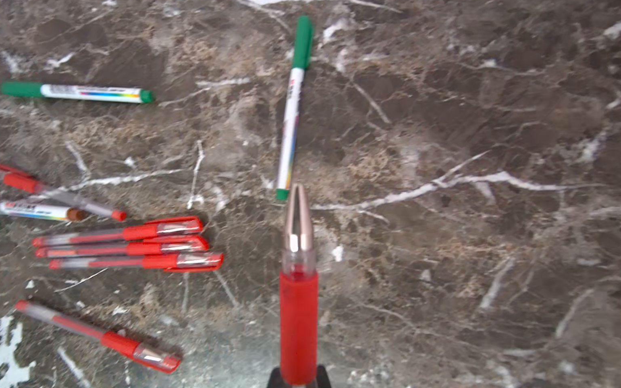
So how far away from us is the capless red pen seen at column 298, row 318 in this picture? Reply in plain English.
=> About 79 millimeters from the camera.
Is the spot at pixel column 14, row 17 more in the foreground than the spot at pixel column 564, row 200? Write 1 for yes and 0 for no.
=> 0
What's the distance to the spot at pixel column 563, row 257 from the camera position? Reply in plain English.
=> The spot at pixel column 563, row 257 sits about 210 millimeters away.
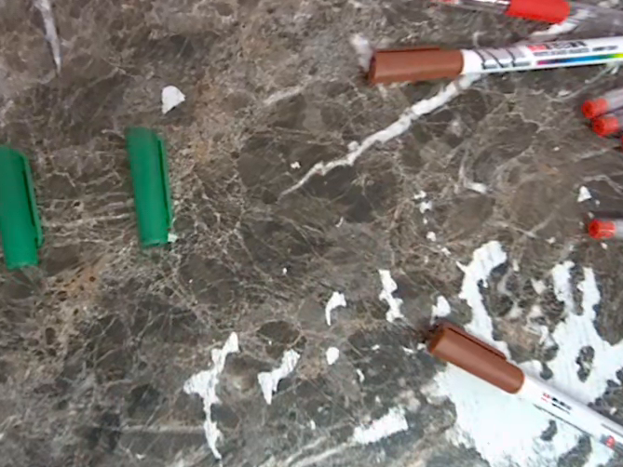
So how far away from us is the spot at pixel column 54, row 40 in this picture? Reply in plain English.
=> About 233 millimeters from the camera.
Is the spot at pixel column 97, row 76 more in the foreground than the spot at pixel column 426, row 6? Write 1 for yes and 0 for no.
=> 1
What's the distance to the spot at pixel column 590, row 462 from the camera position? Reply in plain English.
=> The spot at pixel column 590, row 462 sits about 288 millimeters away.
